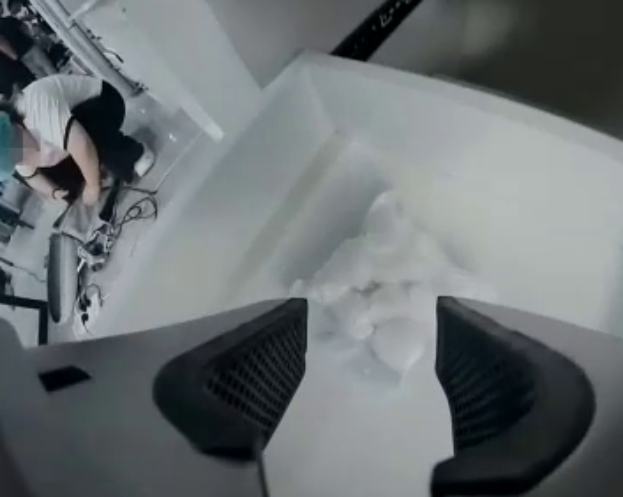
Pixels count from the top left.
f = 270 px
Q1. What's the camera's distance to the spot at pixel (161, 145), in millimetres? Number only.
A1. 1256

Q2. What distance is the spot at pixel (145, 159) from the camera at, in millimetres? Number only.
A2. 1186

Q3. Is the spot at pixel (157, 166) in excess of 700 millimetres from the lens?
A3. yes

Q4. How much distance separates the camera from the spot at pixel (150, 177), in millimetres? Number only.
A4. 1228

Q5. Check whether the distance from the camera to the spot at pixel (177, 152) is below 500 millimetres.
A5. no

